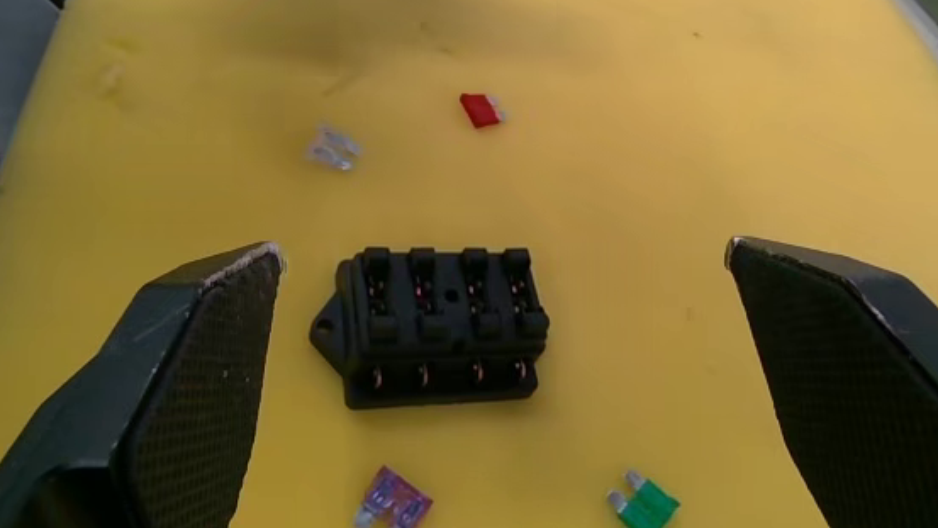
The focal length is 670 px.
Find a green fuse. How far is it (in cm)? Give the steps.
Pixel: (648, 508)
Edge pixels: (626, 524), (654, 486)
Size in pixels = sqrt((654 - 626)^2 + (524 - 486)^2) = 47 px
Real size ≈ 1.5 cm
Distance = focal length * real size / size in pixels = 670 * 1.5 / 47 = 21.4 cm
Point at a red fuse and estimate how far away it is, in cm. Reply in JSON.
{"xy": [484, 111], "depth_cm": 29.8}
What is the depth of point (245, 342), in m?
0.088
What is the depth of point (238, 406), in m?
0.084
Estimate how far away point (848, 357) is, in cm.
7.5
